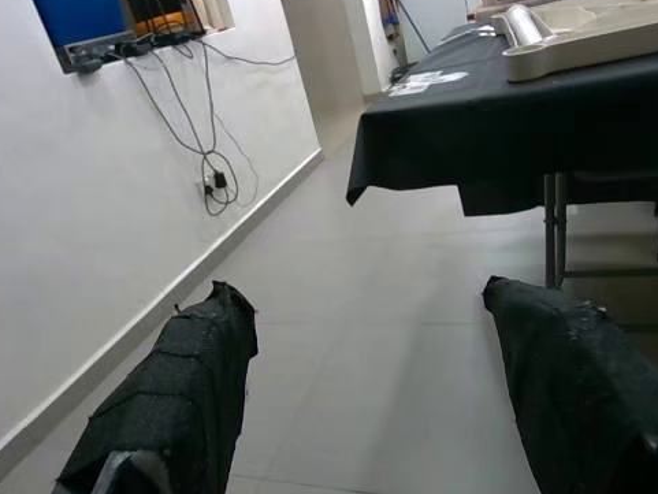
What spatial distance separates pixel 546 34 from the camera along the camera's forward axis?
30.36 inches

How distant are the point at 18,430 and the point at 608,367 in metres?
1.702

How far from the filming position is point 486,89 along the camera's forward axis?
2.320 ft

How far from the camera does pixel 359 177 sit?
0.707 metres

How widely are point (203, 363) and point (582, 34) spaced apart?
0.760m

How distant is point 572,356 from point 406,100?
0.718 m

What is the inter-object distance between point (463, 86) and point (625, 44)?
0.660 feet

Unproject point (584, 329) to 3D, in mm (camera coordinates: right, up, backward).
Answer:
(35, -11, -76)

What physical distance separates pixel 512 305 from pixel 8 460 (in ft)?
5.493

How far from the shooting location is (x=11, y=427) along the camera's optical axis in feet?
4.803

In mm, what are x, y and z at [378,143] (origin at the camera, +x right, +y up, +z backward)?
(65, 136, -734)

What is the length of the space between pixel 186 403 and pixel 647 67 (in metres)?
0.700

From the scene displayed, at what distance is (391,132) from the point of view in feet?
2.389

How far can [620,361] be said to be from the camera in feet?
0.227

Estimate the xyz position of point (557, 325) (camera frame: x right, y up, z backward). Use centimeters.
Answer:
(3.3, -1.1, -8.0)

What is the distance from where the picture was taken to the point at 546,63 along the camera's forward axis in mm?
690

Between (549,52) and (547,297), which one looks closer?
(547,297)

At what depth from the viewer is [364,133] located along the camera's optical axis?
737 mm

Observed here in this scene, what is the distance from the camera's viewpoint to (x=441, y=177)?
28.37 inches
